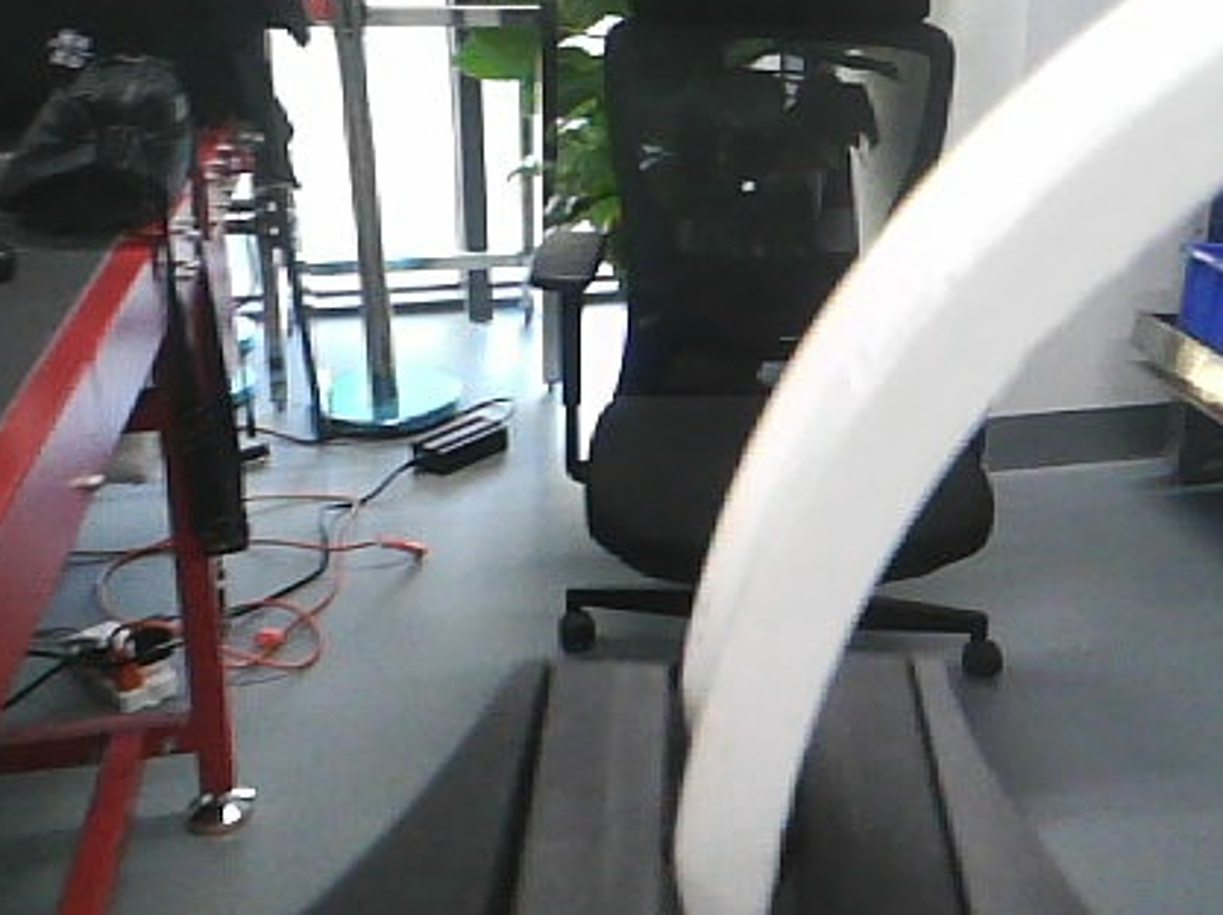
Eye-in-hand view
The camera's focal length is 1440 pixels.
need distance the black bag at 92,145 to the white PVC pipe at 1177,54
Around 1430 mm, point to point.
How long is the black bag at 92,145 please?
Around 210 mm, longest side.
